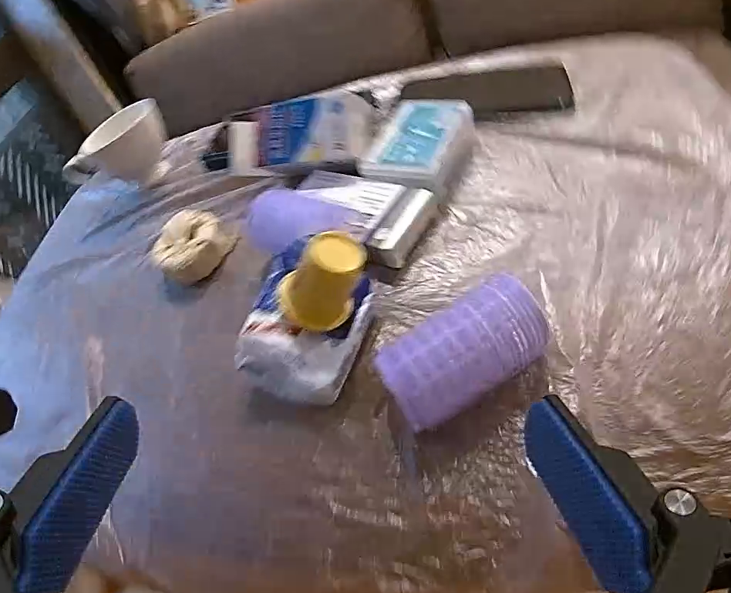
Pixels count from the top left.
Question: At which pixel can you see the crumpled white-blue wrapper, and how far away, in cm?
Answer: (296, 355), 22.3 centimeters

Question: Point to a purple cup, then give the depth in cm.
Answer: (460, 358), 19.0 centimeters

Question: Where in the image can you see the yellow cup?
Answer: (325, 281)

